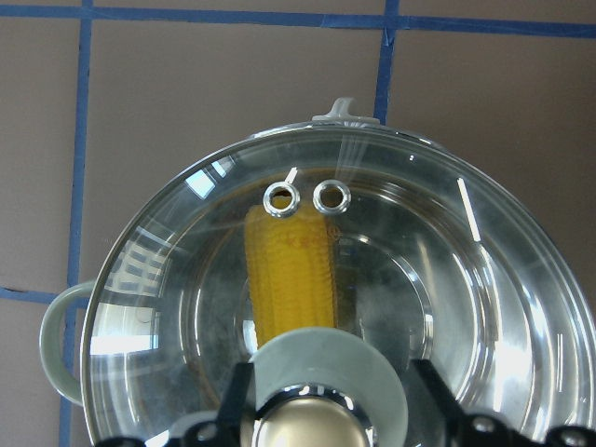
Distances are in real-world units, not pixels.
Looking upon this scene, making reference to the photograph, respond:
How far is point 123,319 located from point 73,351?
188 mm

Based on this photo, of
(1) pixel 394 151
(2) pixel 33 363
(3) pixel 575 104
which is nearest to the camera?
(1) pixel 394 151

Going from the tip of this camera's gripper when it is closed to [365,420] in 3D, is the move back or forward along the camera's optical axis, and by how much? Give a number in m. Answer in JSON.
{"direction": "back", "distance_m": 0.019}

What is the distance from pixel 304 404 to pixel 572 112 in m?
0.292

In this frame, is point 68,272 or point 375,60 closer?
point 375,60

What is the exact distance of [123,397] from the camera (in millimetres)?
225

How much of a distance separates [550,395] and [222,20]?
0.327 meters

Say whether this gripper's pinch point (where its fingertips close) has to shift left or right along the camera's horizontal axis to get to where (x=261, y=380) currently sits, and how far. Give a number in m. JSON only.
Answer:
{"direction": "left", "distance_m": 0.026}

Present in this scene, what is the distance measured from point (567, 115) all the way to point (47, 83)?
1.338 feet

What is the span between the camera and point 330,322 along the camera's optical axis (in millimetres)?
254

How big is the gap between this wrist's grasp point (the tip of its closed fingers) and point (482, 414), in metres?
0.059

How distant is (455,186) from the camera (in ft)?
0.672

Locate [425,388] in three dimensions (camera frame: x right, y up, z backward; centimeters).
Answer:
(3.6, -5.0, -12.9)

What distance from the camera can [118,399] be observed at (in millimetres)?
223

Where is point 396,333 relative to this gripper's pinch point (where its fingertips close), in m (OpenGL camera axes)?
(0.052, -0.017, -0.134)

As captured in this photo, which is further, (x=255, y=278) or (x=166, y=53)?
(x=166, y=53)

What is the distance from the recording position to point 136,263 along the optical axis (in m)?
0.217

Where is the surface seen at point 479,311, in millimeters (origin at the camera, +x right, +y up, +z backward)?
(104, -54, -256)

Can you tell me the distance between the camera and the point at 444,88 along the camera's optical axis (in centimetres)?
31.9

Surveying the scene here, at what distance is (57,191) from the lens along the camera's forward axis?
36.0 centimetres

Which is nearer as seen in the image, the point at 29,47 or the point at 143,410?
the point at 143,410

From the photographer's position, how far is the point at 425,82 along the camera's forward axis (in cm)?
32.0

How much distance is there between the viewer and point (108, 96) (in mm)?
350

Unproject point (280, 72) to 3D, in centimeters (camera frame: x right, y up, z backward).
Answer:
(-1.8, 11.5, -33.2)

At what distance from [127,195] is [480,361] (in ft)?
0.946

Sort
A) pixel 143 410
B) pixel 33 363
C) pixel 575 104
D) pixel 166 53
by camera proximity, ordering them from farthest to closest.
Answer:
pixel 33 363 > pixel 166 53 > pixel 575 104 > pixel 143 410

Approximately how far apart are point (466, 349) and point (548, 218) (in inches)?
4.81
